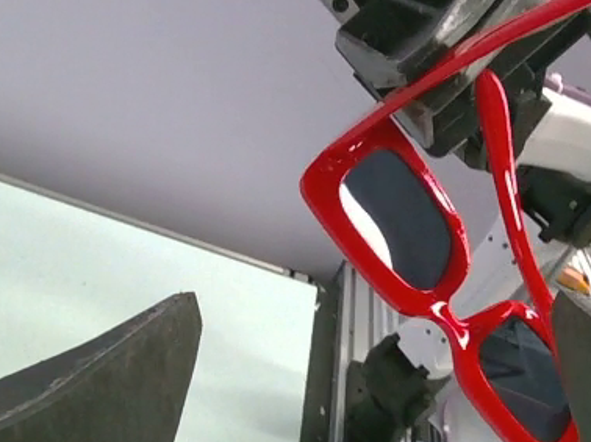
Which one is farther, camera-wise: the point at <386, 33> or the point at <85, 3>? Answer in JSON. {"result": "point at <85, 3>"}
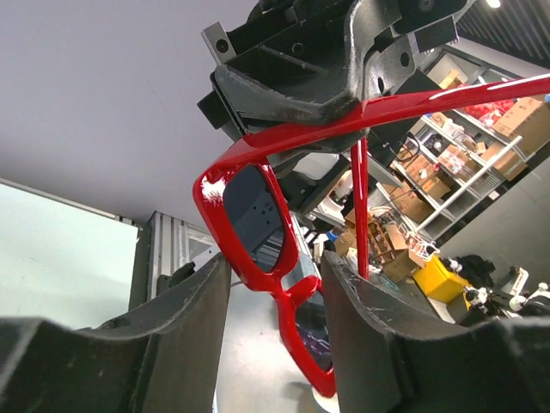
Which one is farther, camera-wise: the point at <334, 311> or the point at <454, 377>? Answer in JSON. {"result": "point at <334, 311>"}
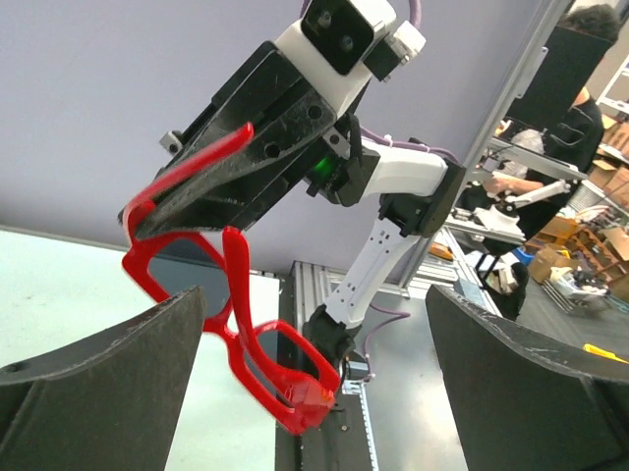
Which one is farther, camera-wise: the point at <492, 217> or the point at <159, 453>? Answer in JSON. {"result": "point at <492, 217>"}
